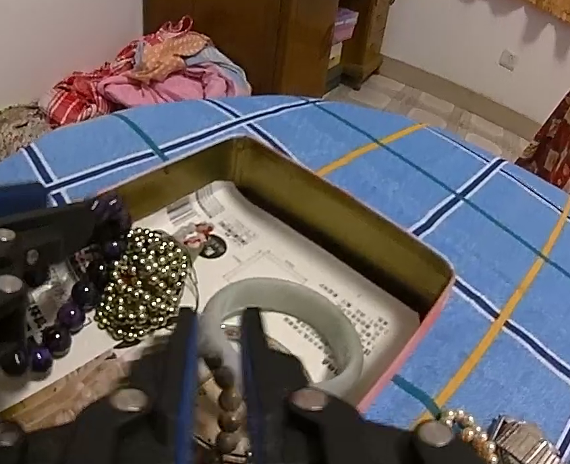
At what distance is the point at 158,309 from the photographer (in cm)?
17.9

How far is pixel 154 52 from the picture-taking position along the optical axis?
0.987 metres

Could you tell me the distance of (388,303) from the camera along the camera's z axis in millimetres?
210

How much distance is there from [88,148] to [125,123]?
0.041m

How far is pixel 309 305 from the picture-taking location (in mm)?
198

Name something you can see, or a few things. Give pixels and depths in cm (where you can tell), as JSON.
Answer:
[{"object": "brown bead strand", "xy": [229, 403]}, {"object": "purple bead bracelet", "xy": [64, 315]}, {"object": "tin box", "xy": [361, 200]}, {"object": "blue checked cloth", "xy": [529, 268], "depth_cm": 24.6}]

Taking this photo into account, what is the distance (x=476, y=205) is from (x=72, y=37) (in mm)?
1189

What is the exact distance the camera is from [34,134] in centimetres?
93.0

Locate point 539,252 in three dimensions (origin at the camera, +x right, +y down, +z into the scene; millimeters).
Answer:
(186, 17, 258)

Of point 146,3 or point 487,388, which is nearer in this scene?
point 487,388

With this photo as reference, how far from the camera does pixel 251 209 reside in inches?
9.86

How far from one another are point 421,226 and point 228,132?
0.506 ft

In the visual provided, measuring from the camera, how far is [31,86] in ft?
3.177

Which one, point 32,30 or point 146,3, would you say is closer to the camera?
point 32,30

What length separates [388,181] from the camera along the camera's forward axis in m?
0.290

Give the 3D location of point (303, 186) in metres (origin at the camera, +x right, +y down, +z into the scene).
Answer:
(0.010, -0.025, 0.226)

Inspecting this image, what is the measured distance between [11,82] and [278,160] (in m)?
1.065

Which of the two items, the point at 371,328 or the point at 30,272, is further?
the point at 371,328
